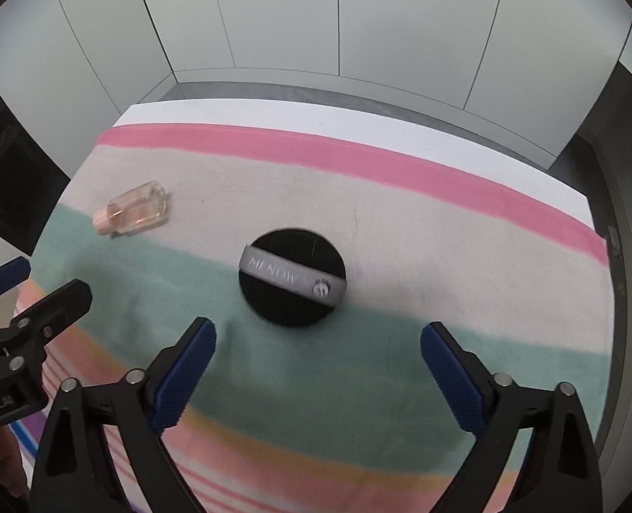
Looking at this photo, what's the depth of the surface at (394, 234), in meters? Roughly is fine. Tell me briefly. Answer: The surface at (394, 234) sits 0.15 m from the camera.
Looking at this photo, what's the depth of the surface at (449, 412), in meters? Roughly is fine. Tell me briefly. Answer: The surface at (449, 412) sits 0.11 m from the camera.
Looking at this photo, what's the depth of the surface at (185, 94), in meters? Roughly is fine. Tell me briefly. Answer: The surface at (185, 94) sits 0.97 m from the camera.
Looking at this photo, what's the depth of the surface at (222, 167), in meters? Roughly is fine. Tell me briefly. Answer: The surface at (222, 167) sits 0.17 m from the camera.
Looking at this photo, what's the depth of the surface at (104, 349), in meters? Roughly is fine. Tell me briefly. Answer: The surface at (104, 349) sits 0.13 m from the camera.
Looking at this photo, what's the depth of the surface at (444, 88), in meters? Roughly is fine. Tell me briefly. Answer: The surface at (444, 88) sits 0.68 m from the camera.
